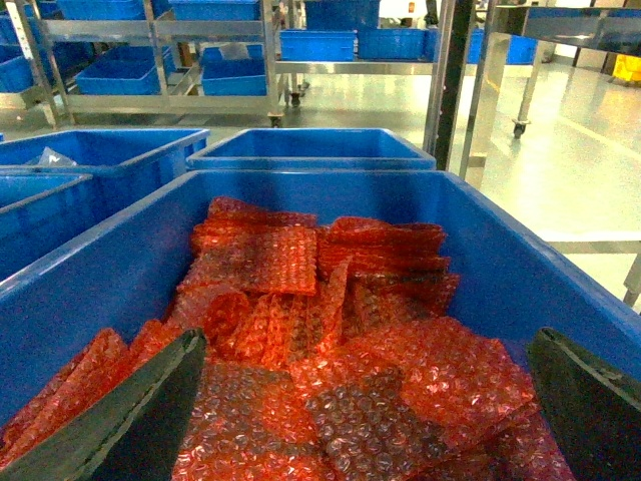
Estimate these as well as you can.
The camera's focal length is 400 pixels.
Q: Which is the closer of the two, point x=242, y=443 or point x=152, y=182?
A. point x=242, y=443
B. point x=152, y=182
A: A.
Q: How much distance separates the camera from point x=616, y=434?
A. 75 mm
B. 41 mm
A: A.
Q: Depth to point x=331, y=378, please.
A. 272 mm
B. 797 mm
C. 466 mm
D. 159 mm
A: A.
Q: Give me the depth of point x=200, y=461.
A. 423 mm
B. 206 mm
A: B.
